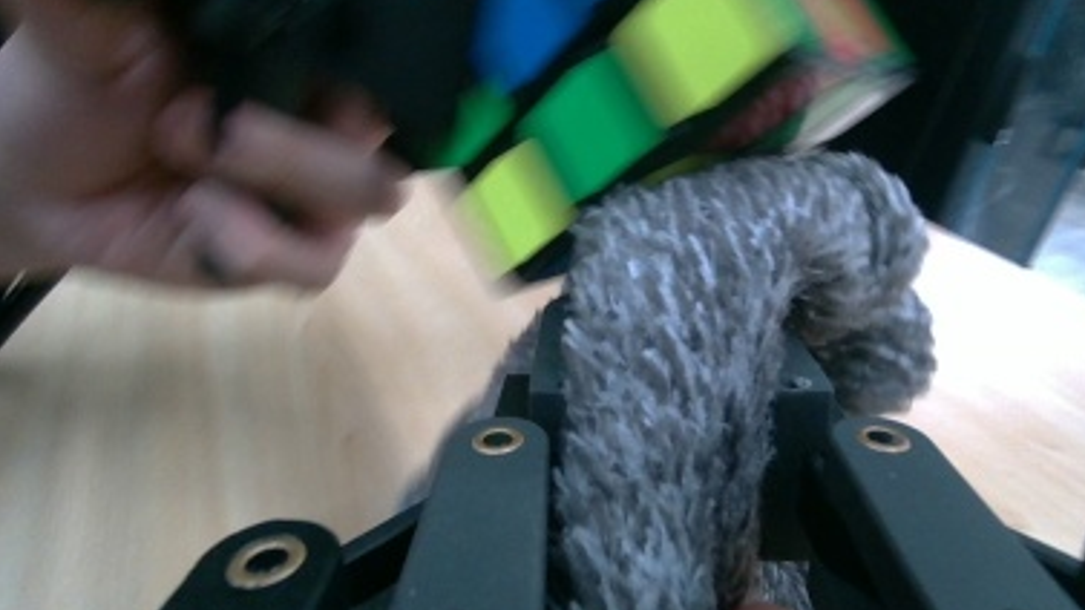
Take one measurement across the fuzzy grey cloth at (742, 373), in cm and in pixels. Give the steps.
Actual size ≈ 5.5 cm
Edges: (742, 162), (742, 597)
Apparent size = 597 - 162 = 435 px
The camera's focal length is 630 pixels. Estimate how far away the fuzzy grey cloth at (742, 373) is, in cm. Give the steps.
Depth = focal length × actual size / apparent size = 630 × 5.5 / 435 = 8.0 cm
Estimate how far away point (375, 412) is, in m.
0.266
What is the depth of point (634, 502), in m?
0.068
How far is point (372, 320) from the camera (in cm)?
32.1
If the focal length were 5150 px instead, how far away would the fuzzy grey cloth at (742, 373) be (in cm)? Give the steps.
Depth = focal length × actual size / apparent size = 5150 × 5.5 / 435 = 65.1 cm
